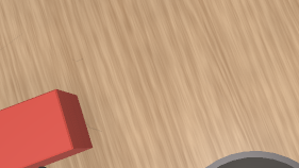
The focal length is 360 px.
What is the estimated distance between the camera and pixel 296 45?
266 millimetres

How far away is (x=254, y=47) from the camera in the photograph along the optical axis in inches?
10.73

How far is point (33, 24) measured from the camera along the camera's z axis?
1.038 feet

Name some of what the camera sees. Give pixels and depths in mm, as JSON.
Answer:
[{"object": "block", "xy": [12, 142], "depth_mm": 264}]

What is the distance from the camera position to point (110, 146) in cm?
28.6

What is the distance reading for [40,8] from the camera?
318 millimetres

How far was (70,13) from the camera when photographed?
1.019 feet

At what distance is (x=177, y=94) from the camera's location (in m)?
0.281
